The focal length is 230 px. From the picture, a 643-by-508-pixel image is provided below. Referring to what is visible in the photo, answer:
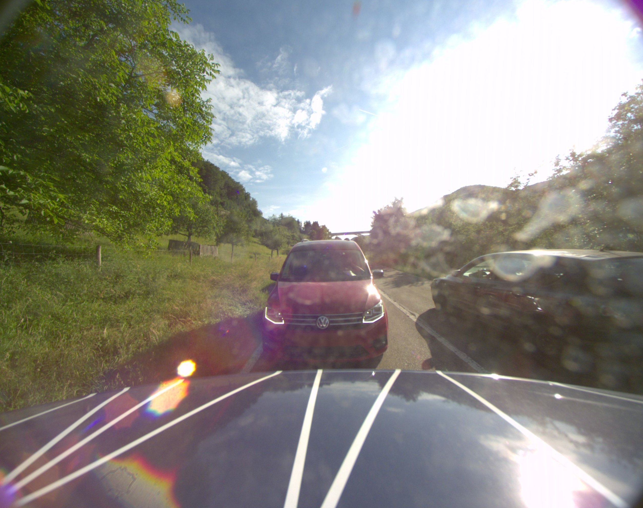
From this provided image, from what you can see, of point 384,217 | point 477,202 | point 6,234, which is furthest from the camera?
point 384,217

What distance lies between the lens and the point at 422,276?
507 inches

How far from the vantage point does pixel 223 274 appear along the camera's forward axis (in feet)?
32.1

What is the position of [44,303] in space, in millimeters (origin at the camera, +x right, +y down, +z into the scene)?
(-4697, 841, 3899)

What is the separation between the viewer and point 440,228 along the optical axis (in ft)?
52.8

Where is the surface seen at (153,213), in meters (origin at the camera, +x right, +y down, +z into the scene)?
(-5.69, -1.35, 7.80)

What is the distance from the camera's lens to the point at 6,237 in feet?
27.5

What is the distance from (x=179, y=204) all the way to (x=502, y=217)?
2081 cm

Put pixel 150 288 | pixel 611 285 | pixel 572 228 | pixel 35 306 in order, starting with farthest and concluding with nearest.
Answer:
pixel 572 228
pixel 150 288
pixel 35 306
pixel 611 285

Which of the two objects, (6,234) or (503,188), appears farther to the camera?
(503,188)

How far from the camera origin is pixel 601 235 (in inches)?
202

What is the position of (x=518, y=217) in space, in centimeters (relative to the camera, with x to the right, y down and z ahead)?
(1588, -292, 1871)

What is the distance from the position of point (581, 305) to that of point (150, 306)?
7181mm

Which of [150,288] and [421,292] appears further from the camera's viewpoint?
[421,292]

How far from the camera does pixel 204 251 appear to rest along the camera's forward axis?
15.7m

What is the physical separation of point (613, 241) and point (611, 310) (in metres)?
4.54

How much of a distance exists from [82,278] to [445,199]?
26.4 m

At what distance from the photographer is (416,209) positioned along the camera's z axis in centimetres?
3200

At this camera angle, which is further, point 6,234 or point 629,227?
point 6,234

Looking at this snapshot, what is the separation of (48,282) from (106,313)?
1287 millimetres

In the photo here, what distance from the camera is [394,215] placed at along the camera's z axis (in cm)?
3179

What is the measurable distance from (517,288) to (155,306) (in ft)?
22.5

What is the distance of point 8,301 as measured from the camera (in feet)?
12.3
